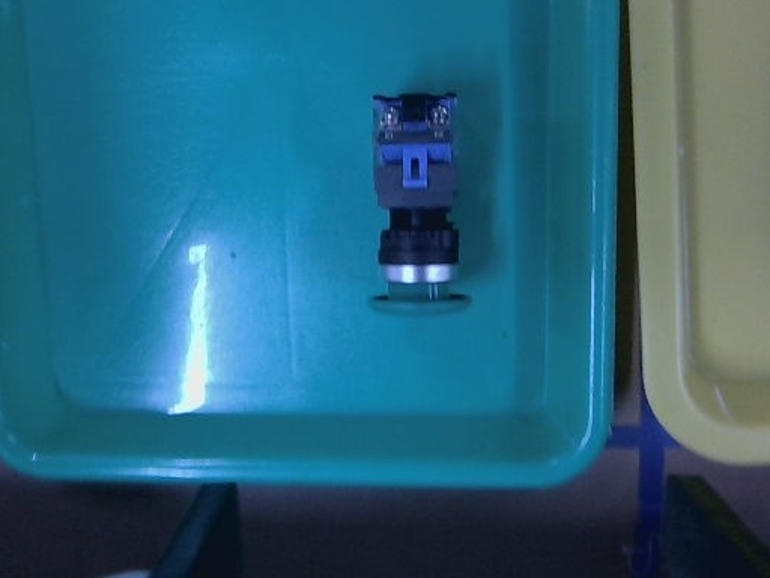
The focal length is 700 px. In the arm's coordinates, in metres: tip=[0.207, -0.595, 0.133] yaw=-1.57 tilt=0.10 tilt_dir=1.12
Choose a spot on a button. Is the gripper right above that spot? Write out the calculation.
Button: at (417, 203)
Spot straight below the gripper: (452, 362)
Error right in the picture ≈ -0.011 m
Error up in the picture ≈ 0.065 m
Picture right, in the arm's axes = (cos(yaw), sin(yaw)) = (cos(-1.57), sin(-1.57)) = (0.001, -1.000)
Picture up, in the arm's axes = (-sin(yaw), cos(yaw)) = (1.000, 0.001)
Move = error right * picture right + error up * picture up = -0.011 * (0.001, -1.000) + 0.065 * (1.000, 0.001) = (0.065, 0.011) m
Target = tip + move = (0.207, -0.595) + (0.065, 0.011) = (0.272, -0.584) m
Length of the move = sqrt(0.065^2 + 0.011^2) = 0.066 m
Lined up (within 0.02 m)? 0.066 >= 0.02, so no
